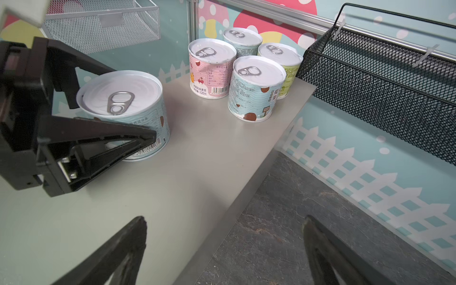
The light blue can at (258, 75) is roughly 2.6 in across.
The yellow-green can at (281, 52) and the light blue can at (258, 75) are 3.5 in apart.
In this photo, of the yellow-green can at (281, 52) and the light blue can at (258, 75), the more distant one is the yellow-green can.
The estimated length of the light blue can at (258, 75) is 3.8 in.
